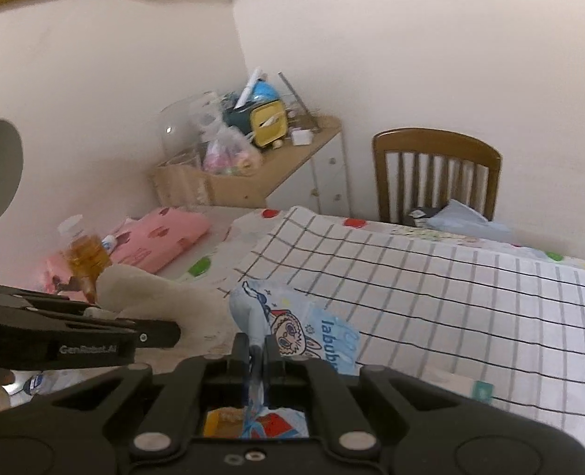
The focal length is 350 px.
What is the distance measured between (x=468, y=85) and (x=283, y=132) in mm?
652

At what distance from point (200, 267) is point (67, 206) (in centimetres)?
39.2

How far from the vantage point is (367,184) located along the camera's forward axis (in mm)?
1325

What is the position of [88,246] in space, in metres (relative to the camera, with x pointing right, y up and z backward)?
(-0.297, -0.009, -0.447)

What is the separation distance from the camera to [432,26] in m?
0.905

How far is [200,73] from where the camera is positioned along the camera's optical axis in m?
1.036

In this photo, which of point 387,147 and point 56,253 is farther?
point 387,147

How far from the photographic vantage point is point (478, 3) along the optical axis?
0.787 m

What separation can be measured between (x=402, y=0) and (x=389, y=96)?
1.167 ft

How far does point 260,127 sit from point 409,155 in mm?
521

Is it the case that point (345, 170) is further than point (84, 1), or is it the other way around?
point (345, 170)

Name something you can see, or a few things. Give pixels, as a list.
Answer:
- thin pale-blue printed bag (296, 330)

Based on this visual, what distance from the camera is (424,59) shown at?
0.982 m

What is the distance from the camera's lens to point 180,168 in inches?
32.19

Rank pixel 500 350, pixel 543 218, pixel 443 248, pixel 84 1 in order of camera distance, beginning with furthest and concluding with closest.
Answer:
1. pixel 543 218
2. pixel 84 1
3. pixel 443 248
4. pixel 500 350

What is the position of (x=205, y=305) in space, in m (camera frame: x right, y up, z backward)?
(-0.058, -0.046, -0.226)

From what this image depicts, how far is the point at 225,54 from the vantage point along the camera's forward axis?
113.0 centimetres

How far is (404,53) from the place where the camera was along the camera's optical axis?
99.9 centimetres
